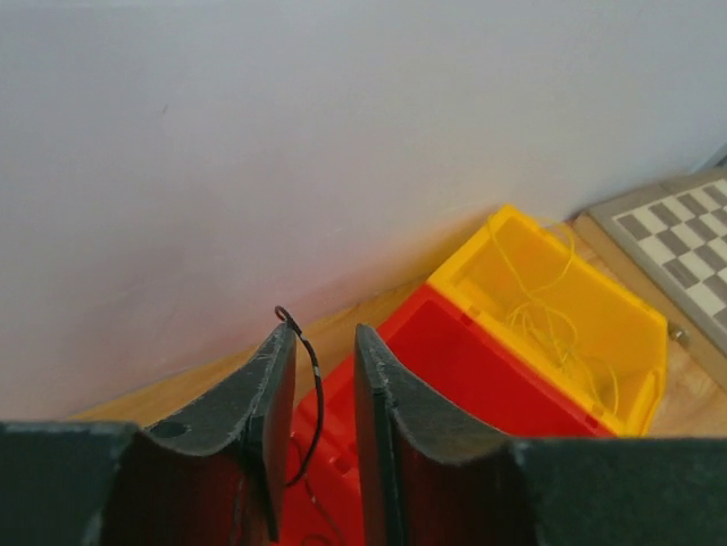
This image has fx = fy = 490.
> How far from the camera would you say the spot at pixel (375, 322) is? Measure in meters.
0.383 meters.
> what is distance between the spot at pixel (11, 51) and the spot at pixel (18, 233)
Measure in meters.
0.067 meters.
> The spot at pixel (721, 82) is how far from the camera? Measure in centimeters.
46.5 centimeters.
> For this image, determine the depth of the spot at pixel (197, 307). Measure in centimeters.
26.2 centimeters.
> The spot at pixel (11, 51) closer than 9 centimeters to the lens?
Nope.
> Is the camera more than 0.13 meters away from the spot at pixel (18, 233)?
Yep.
